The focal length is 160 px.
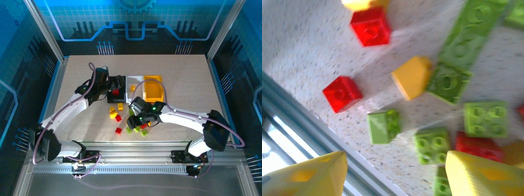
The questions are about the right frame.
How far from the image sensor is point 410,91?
0.144 meters

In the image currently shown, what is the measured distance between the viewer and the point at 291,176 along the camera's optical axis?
0.218ft

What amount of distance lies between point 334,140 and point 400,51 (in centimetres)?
14.6

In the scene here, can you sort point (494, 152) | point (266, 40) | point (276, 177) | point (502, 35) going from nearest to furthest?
point (276, 177) → point (494, 152) → point (502, 35) → point (266, 40)

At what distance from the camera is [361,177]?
0.208 meters

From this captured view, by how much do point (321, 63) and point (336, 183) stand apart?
172mm

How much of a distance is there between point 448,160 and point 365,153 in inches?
5.31

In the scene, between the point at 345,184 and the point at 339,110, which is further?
the point at 345,184

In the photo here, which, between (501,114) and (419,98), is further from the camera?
(419,98)

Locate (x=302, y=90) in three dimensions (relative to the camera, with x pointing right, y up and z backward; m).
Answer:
(-0.128, 0.012, -0.223)

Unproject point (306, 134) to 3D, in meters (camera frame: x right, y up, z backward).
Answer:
(-0.126, -0.051, -0.231)

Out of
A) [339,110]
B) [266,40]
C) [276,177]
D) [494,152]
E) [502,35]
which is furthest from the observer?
[266,40]

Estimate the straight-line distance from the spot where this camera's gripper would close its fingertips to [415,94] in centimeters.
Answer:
6.6

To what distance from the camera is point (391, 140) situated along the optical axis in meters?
0.161

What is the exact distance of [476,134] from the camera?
13.8 centimetres

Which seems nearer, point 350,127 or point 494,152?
point 494,152

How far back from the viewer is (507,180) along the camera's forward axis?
5.9 cm

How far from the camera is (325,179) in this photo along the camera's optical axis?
67 mm

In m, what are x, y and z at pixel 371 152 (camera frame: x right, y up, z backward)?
(-0.028, -0.066, -0.199)

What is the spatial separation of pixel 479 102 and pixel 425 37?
0.083 m

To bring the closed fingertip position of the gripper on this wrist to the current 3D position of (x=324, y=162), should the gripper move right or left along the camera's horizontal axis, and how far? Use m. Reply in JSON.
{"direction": "left", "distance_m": 0.034}

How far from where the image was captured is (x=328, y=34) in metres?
0.201

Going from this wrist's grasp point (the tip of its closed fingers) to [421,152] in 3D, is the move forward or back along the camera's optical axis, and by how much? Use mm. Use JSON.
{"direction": "forward", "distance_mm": 65}

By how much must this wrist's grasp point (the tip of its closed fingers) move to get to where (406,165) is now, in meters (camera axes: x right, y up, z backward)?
(0.013, -0.042, -0.093)

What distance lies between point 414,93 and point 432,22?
3.10 inches

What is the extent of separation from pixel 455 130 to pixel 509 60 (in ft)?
0.271

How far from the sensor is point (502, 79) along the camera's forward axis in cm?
14.8
